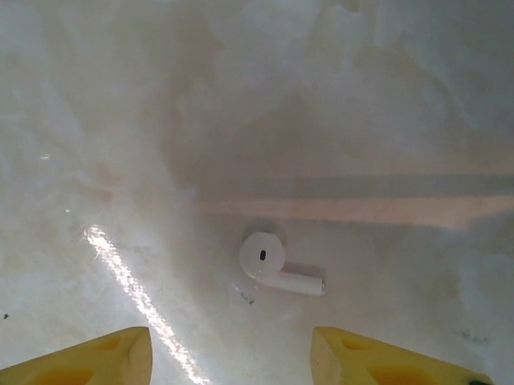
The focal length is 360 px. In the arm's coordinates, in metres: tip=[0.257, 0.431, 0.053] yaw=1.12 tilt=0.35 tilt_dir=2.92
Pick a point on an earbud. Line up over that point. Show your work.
Earbud: pixel (262, 257)
Going straight down, the gripper lands at: (239, 292)
Gap right in the picture ~ 0.009 m
Gap up in the picture ~ 0.014 m
Picture right, in the arm's axes = (cos(yaw), sin(yaw)) = (cos(1.12), sin(1.12)) = (0.436, 0.900)
Picture up, in the arm's axes = (-sin(yaw), cos(yaw)) = (-0.900, 0.436)
Move = gap right * picture right + gap up * picture up = 0.009 * (0.436, 0.900) + 0.014 * (-0.900, 0.436) = (-0.009, 0.014) m
Target = tip + move = (0.257, 0.431) + (-0.009, 0.014) = (0.248, 0.445) m
Length of the move = sqrt((-0.009)**2 + 0.014**2) = 0.017 m
Lined up before the move (within 0.02 m)? 0.017 < 0.02, so yes
